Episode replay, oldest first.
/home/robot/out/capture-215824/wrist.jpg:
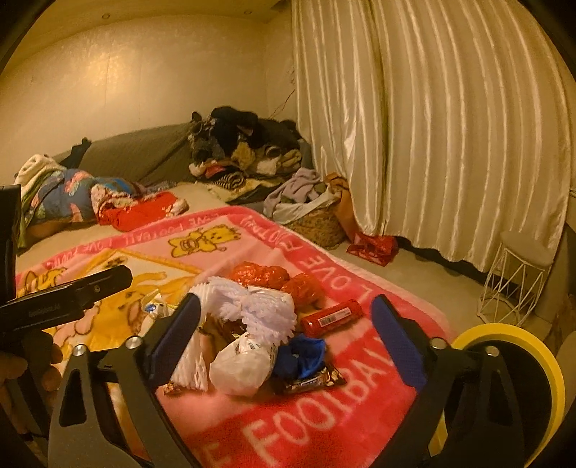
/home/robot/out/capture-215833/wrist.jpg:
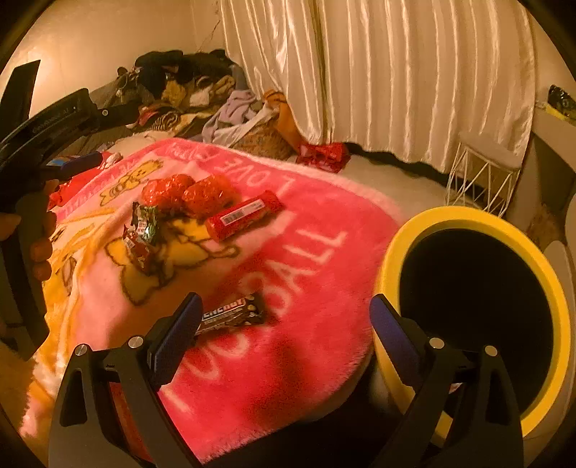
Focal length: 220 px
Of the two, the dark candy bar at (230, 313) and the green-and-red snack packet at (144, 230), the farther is the green-and-red snack packet.
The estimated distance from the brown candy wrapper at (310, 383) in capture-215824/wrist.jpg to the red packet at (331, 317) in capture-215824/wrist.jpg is 10.6 centimeters.
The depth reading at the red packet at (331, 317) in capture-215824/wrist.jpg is 28.6 centimeters.
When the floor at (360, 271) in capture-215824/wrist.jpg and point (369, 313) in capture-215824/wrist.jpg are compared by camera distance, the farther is the floor at (360, 271) in capture-215824/wrist.jpg.
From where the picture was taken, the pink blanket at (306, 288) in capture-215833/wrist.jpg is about 19.4 centimeters away.
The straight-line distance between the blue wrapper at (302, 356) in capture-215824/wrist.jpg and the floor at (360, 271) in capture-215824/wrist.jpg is 24.5 centimeters.
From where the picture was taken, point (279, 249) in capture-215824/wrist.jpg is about 47.5 centimeters away.
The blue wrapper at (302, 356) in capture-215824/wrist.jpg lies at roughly 22.6 centimeters from the camera.
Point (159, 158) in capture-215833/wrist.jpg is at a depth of 52.7 centimeters.
